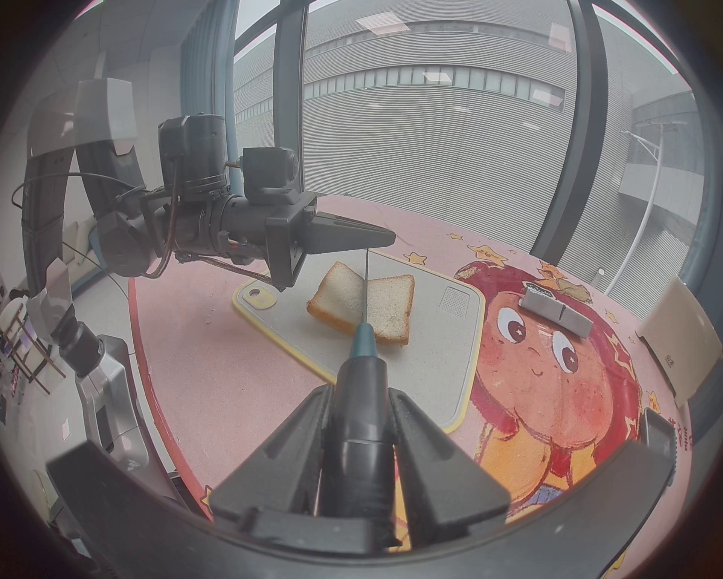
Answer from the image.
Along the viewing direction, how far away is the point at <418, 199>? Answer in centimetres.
88.1 centimetres
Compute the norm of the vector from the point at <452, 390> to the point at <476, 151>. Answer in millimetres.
885 millimetres
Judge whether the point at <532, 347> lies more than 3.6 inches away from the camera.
Yes
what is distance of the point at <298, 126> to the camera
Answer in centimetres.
96.8 centimetres
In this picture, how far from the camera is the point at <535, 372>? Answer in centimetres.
14.8 centimetres
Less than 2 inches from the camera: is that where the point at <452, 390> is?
No
